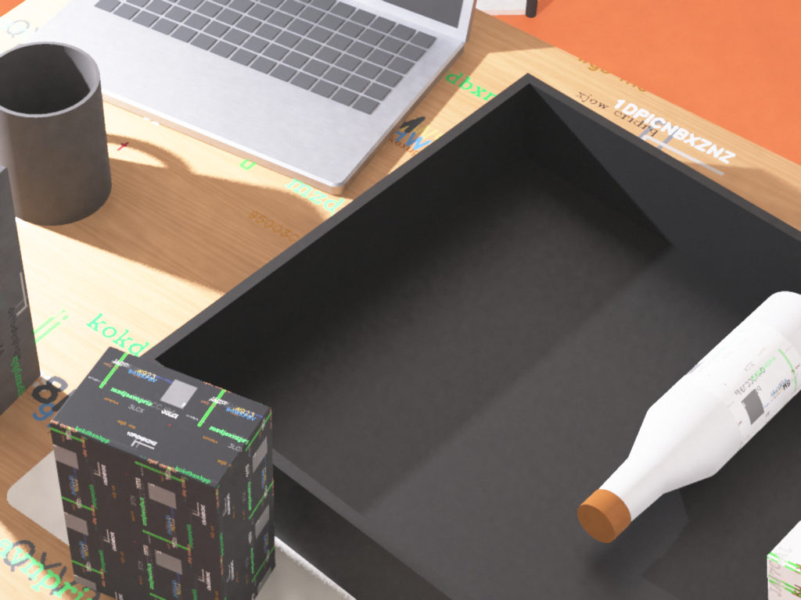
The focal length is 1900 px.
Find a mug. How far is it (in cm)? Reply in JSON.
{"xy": [54, 144], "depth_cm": 135.5}
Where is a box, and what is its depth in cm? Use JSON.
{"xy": [165, 484], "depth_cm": 107.0}
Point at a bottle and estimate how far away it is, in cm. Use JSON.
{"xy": [705, 416], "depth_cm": 122.4}
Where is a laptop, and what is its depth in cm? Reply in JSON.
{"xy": [272, 72], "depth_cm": 152.1}
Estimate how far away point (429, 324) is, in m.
1.35
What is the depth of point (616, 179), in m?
1.42
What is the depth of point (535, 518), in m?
1.24
